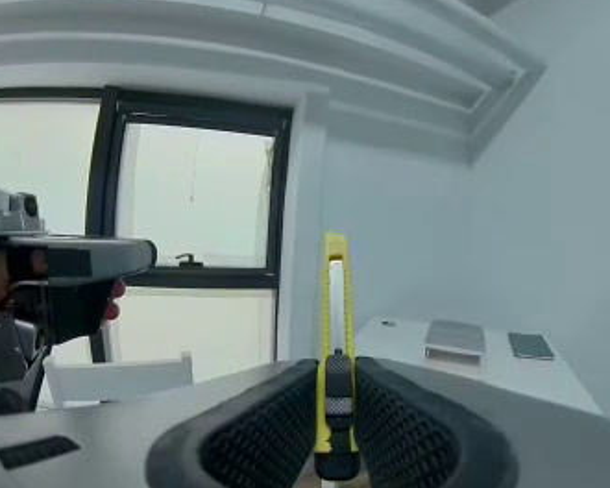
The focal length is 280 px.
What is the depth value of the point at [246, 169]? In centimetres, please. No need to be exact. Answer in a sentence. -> Measured from the camera, the point at [246, 169] is 141 cm away.
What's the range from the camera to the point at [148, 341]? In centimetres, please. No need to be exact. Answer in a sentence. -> Measured from the camera, the point at [148, 341] is 138 cm away.
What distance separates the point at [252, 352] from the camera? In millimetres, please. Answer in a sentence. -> The distance from the camera to the point at [252, 352] is 1518 mm.
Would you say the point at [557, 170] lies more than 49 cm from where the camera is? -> yes
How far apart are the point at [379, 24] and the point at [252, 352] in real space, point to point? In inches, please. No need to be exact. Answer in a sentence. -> The vector from the point at [379, 24] to the point at [252, 352] has a length of 67 in.
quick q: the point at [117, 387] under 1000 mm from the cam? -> yes
